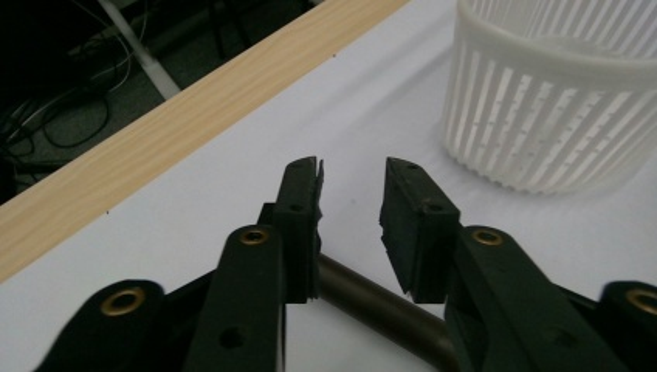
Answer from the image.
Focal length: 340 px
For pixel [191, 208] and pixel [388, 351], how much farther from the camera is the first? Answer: 6.0 cm
